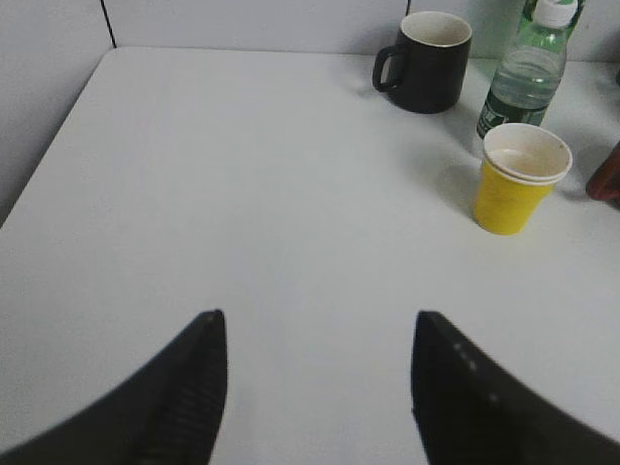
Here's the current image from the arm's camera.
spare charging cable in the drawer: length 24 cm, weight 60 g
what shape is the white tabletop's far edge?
It's a straight line.
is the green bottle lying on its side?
No, the green bottle is standing upright.
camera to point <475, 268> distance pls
Approx. 43.6 centimeters
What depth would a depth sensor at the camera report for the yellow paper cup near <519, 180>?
Approx. 40.7 centimeters
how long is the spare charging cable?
The spare charging cable is 24 cm long.
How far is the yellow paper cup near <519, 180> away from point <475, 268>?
Approx. 8.4 centimeters
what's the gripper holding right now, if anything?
nothing, it's empty
